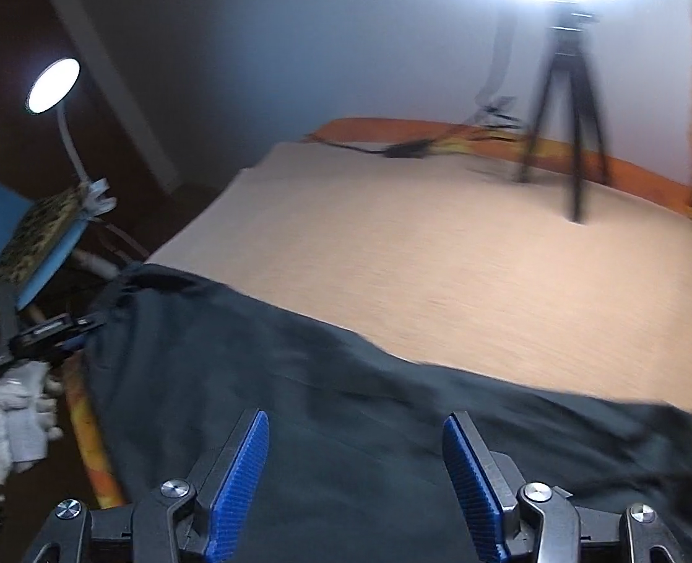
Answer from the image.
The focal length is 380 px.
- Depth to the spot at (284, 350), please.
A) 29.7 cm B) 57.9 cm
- A) 29.7 cm
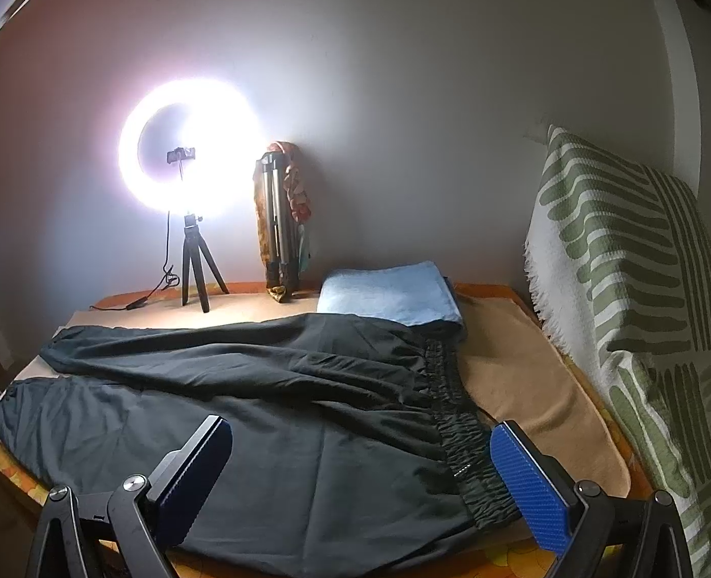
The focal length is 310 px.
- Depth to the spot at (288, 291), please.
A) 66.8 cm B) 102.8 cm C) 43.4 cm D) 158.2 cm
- A) 66.8 cm
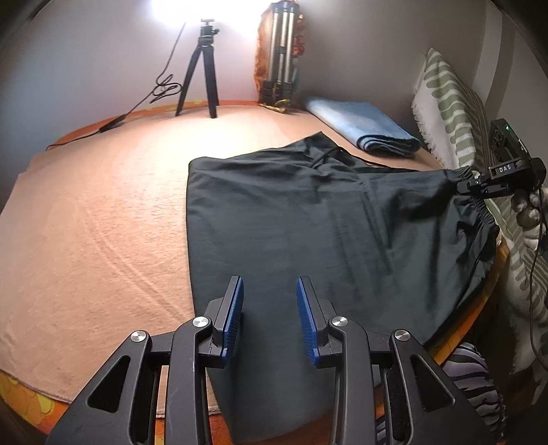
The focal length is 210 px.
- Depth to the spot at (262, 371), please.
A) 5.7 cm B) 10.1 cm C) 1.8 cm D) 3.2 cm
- B) 10.1 cm
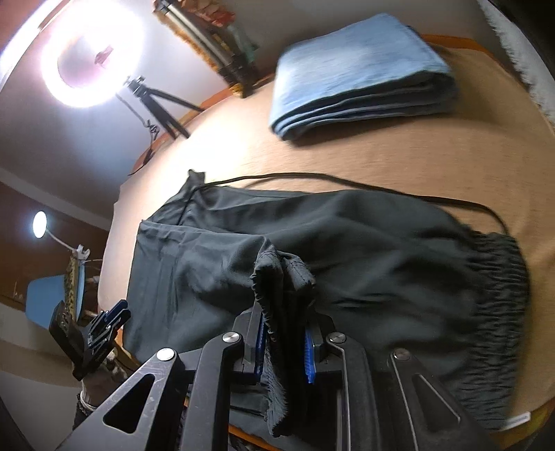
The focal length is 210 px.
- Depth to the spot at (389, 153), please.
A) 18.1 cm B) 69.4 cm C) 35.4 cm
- A) 18.1 cm
